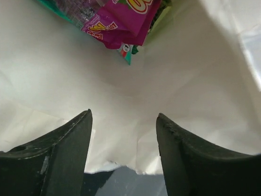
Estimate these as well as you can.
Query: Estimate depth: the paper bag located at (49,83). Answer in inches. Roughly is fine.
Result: about 9 inches
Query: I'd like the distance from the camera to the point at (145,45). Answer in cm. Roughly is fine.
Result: about 37 centimeters
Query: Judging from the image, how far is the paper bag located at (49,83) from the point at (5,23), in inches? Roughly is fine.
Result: about 3 inches
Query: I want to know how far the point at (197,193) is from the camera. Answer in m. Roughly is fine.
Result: about 0.07 meters
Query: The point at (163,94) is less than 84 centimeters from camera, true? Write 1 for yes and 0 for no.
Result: 1
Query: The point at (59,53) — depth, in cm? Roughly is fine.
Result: about 24 centimeters
